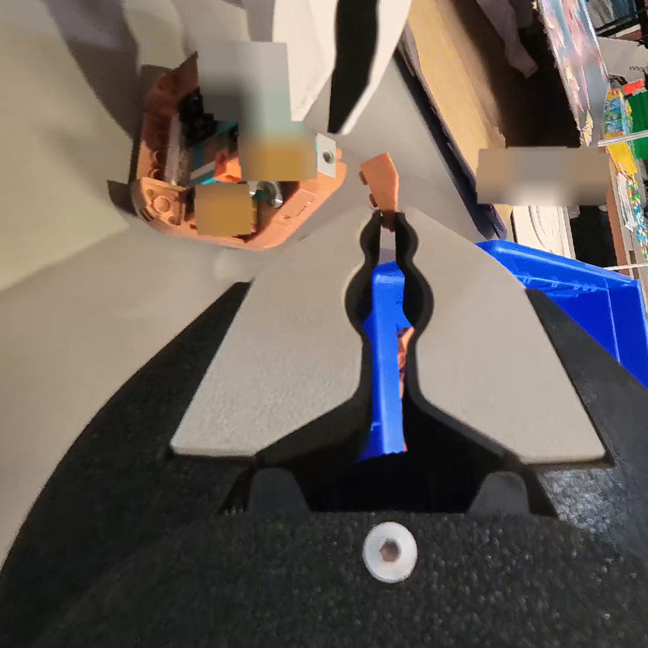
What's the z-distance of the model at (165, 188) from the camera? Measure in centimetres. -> Roughly 16.0 cm.
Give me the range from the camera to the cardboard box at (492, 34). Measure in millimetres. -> The depth is 409 mm.
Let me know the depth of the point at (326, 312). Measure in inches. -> Close to 3.5 in.
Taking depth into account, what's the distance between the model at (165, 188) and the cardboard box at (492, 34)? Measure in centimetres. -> 43.3 cm
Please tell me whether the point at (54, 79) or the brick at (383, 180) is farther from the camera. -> Looks like the point at (54, 79).
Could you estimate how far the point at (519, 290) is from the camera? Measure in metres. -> About 0.090 m.
